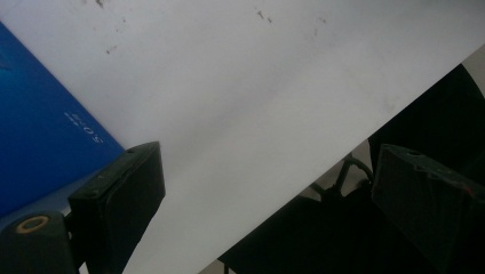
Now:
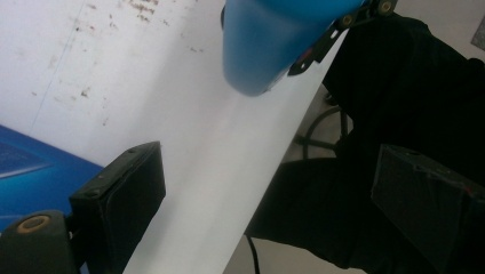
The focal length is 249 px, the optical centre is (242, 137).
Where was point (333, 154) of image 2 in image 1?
[318, 198]
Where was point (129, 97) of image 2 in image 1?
[156, 34]
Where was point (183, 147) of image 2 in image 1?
[192, 126]
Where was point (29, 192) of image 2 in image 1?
out of view
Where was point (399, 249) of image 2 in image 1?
out of view
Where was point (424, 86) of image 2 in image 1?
[473, 177]
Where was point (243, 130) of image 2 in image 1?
[272, 138]
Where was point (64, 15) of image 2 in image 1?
out of view
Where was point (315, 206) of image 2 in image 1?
[298, 253]
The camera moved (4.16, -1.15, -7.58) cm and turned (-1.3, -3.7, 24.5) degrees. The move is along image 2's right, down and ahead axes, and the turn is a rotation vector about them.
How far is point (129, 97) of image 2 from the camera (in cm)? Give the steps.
Same point in image 1: (156, 34)
Lens distortion: small
Without the rotation = (156, 34) rotated by (1.3, 3.7, -24.5) degrees = (137, 71)
Parallax in y = 71 - 97 = -26 px
Pixels from centre = 71 - 137 = -66 px
Depth = (focal length · move down - pixels from centre · move ahead) / parallax = (249 · (-1.15) - (-66) · (-7.58)) / (-26) = (-286.35 - 500.28) / (-26) = -786.63 / (-26) = 30.3 cm
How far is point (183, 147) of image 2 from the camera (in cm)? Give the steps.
Same point in image 1: (192, 126)
Lens distortion: small
Without the rotation = (192, 126) rotated by (1.3, 3.7, -24.5) degrees = (207, 139)
Parallax in x = 207 - 183 = 24 px
Pixels from centre = 207 - 242 = -35 px
Depth = (focal length · move right - pixels from centre · move ahead) / parallax = (249 · 4.16 - (-35) · (-7.58)) / 24 = (1035.84 - 265.3) / 24 = 770.54 / 24 = 32.1 cm
